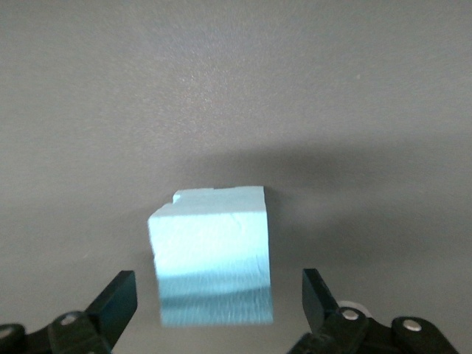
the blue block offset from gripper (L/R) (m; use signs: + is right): -0.004
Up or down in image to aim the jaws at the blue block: up
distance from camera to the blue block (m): 0.136
